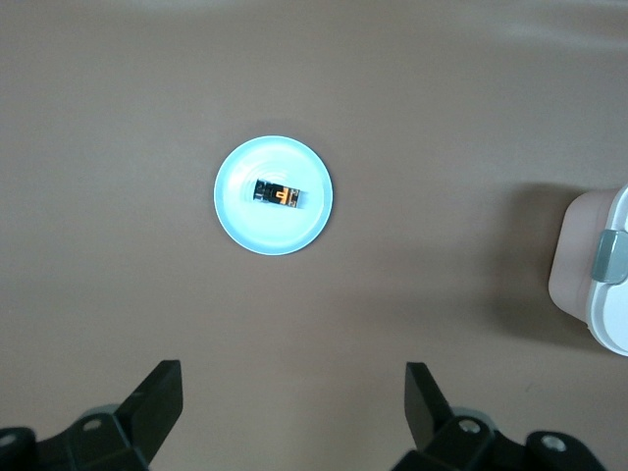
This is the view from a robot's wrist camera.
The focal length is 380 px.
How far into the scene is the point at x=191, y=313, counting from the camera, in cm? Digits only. 63
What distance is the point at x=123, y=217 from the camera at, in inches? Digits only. 24
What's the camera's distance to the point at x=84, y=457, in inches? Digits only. 4
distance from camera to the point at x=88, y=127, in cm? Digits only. 61
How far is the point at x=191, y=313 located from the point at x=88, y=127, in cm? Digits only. 34
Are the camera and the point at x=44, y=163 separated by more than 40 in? No
